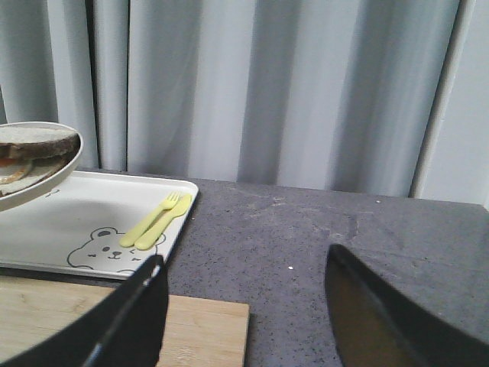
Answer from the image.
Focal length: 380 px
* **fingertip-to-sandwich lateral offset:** Left 0.239 m
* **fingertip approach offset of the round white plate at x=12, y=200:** 0.243 m
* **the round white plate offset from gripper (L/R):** Left 0.232 m
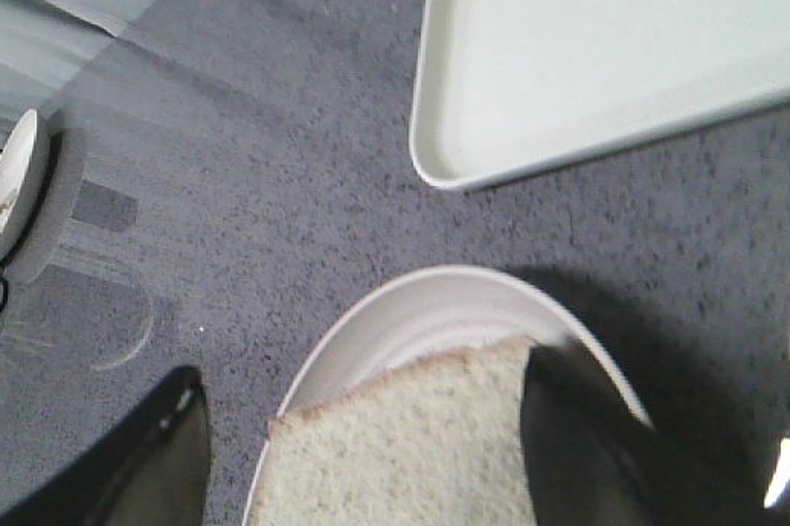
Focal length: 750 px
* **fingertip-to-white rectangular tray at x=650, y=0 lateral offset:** Right 0.098 m
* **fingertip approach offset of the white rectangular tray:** 0.174 m
